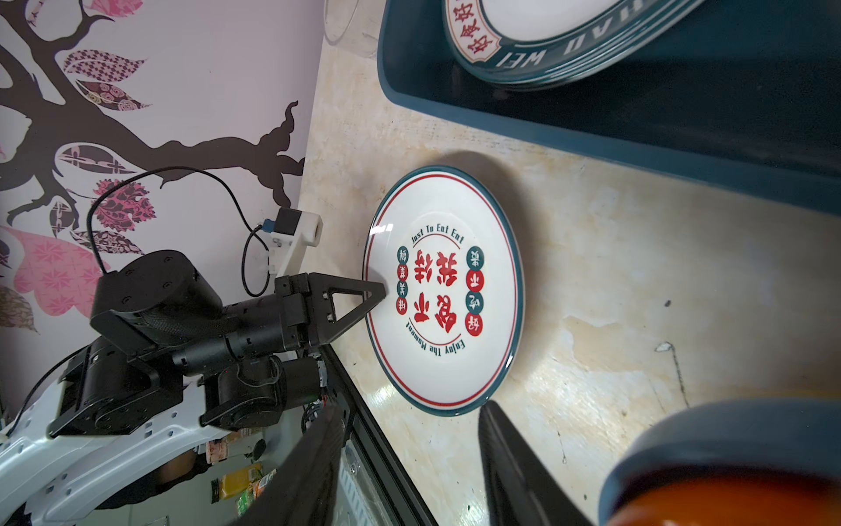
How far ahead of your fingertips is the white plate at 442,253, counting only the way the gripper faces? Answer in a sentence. For the fingertips to be even with the white plate at 442,253, the arm must advance 173 mm.
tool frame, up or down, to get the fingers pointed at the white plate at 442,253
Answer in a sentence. In gripper coordinates, the vertical direction toward the white plate at 442,253 is down.
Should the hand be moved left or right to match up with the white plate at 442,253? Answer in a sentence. The white plate at 442,253 is positioned to the gripper's right.
